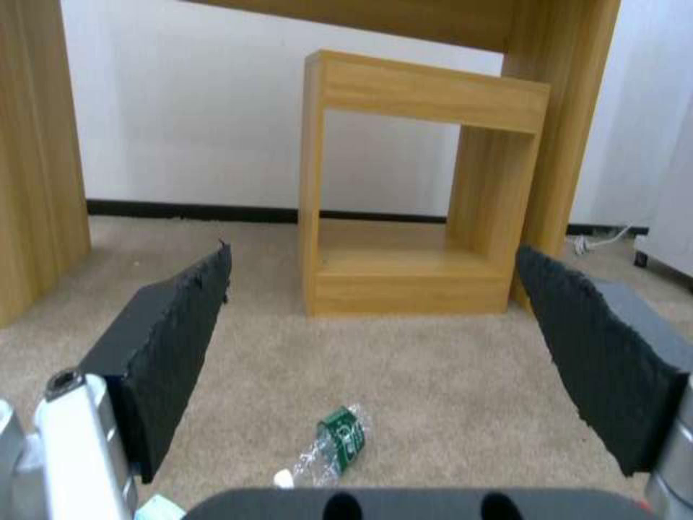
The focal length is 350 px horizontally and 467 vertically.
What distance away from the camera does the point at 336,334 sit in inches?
33.08

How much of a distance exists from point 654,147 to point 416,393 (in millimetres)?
1751

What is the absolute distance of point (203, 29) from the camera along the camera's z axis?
1223mm

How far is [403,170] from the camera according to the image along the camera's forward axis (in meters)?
1.472

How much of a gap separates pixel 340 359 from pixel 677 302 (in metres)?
1.219

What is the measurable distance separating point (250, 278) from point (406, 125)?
0.797m

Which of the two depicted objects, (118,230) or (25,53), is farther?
(118,230)

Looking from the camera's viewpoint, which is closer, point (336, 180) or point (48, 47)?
point (48, 47)

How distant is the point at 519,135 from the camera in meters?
0.926

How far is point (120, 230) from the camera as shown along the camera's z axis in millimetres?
1226

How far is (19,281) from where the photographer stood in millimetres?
770

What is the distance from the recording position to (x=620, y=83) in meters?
1.547

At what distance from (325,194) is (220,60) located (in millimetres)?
530

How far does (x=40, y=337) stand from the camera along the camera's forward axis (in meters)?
0.731

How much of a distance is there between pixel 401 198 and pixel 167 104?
0.936 meters

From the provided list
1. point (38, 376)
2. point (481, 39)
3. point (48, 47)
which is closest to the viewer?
point (38, 376)

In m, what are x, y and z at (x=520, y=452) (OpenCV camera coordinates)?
(0.298, 0.254, 0.603)

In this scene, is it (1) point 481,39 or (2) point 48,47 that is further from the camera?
(1) point 481,39

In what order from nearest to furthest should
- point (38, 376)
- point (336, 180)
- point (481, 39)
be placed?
point (38, 376) → point (481, 39) → point (336, 180)

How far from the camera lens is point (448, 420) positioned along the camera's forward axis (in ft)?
2.130

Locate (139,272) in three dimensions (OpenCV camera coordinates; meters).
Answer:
(-0.596, 0.034, 0.999)

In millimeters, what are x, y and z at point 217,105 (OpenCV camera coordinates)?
(-481, -420, 1293)

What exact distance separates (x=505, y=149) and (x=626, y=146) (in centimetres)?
110.2
